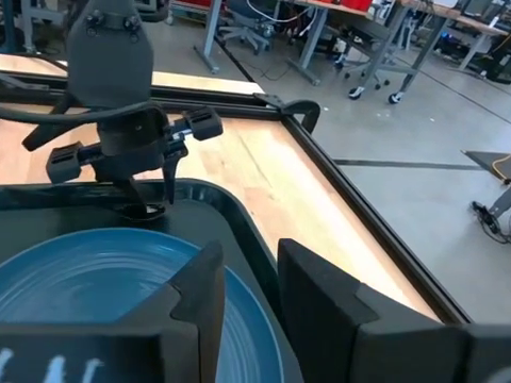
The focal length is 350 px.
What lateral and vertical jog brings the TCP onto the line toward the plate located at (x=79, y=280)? Left: 132 mm, then down: 121 mm.
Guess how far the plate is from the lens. 300 mm.
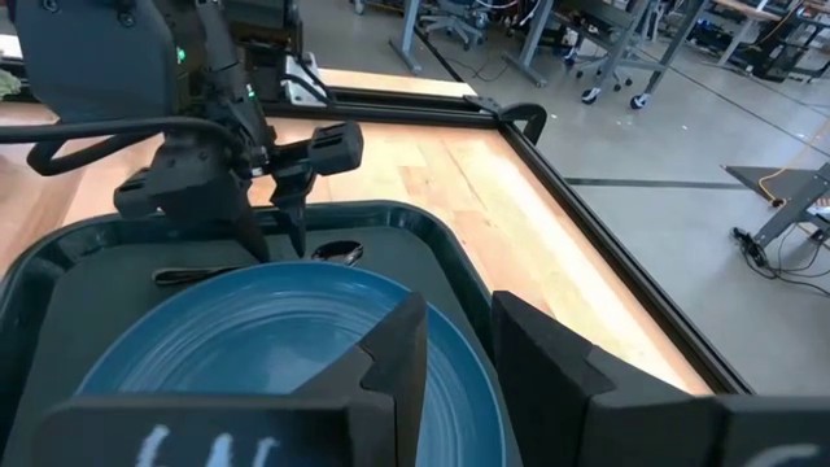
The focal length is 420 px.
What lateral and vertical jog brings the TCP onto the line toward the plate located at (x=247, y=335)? Left: 132 mm, then down: 114 mm.
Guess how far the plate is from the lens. 295 mm.
